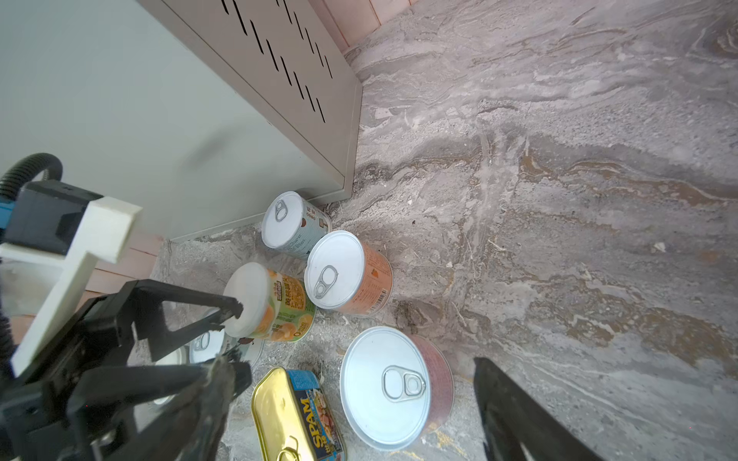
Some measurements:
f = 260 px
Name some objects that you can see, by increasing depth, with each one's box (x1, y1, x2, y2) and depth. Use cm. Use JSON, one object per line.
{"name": "large pink tin can", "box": [340, 327, 454, 451], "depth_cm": 18.5}
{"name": "yellow spam can", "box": [251, 367, 346, 461], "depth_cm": 23.4}
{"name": "orange tin can", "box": [304, 230, 393, 317], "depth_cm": 24.9}
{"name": "grey metal cabinet", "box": [139, 0, 362, 203], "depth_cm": 28.0}

